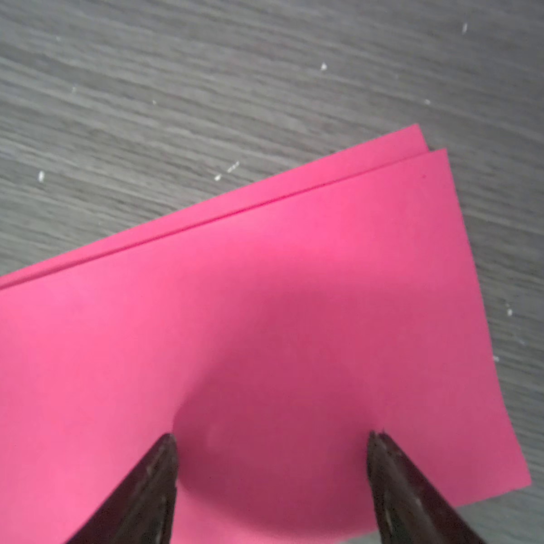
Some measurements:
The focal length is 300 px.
Q1. What's the spacing between the jaw tips and the pink paper at pixel <289, 327> in centimetres? Number only.
A1. 3.6

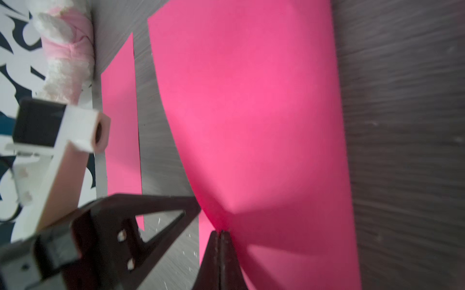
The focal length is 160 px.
Q2. What's the spacing between the jaw tips and the pink paper at pixel <118, 76> in centimetres? Number only.
A2. 33.7

